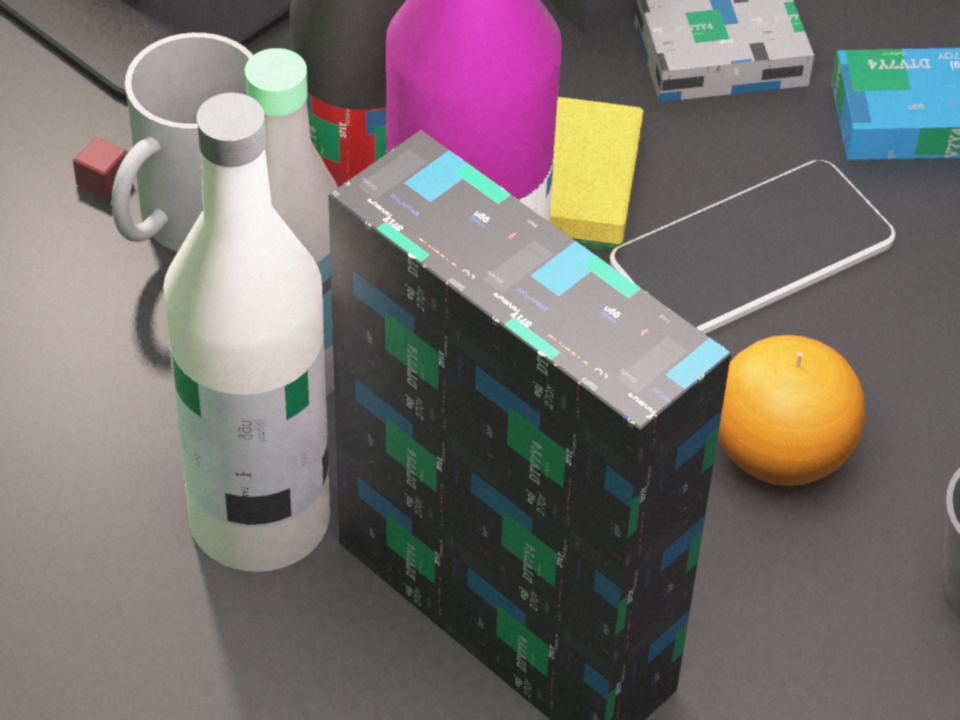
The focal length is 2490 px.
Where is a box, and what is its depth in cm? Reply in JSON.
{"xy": [722, 46], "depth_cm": 154.5}
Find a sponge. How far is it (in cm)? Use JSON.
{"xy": [594, 170], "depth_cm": 147.6}
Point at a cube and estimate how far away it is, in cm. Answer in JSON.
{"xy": [98, 166], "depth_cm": 147.2}
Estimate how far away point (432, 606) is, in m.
1.290
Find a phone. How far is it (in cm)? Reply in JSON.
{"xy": [756, 246], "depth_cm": 146.5}
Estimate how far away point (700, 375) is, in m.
1.059
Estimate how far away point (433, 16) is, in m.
1.209
